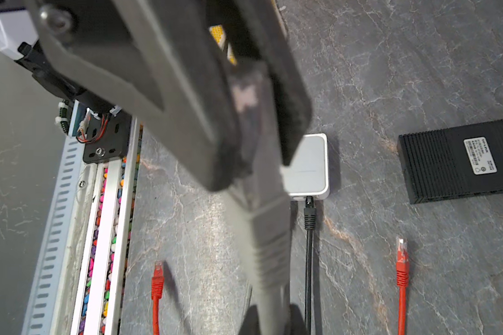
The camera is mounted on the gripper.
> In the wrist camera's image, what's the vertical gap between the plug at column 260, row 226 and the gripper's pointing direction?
Up by 5.1cm
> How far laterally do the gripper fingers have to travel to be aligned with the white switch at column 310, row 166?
Right by 5.0cm
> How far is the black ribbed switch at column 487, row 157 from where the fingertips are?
Approximately 30.2cm
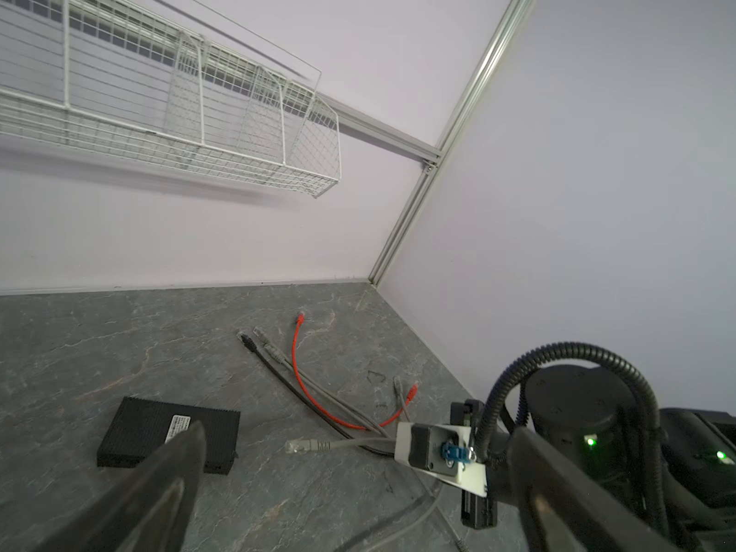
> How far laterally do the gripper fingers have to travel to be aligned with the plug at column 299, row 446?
Left by 6.9cm
